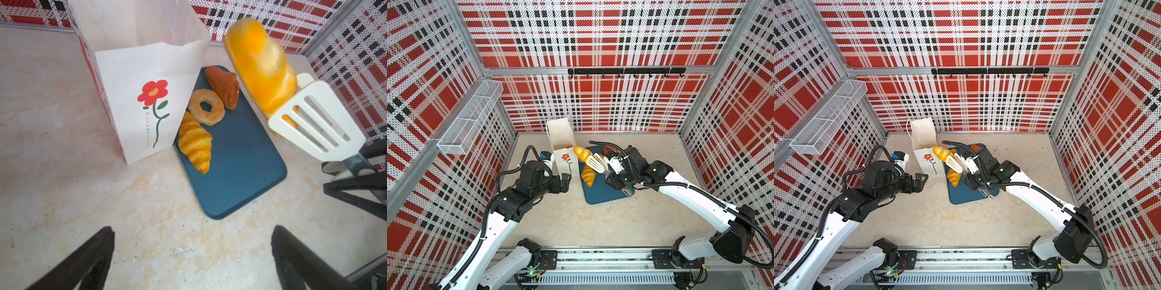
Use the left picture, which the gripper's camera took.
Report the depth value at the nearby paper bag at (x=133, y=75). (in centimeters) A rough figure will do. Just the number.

16

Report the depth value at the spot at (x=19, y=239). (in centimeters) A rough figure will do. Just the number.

27

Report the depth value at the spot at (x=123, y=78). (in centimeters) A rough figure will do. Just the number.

15

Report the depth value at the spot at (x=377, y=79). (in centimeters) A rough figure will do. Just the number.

57

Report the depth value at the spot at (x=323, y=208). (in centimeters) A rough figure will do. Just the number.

45

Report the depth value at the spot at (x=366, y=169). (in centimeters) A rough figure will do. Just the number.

17

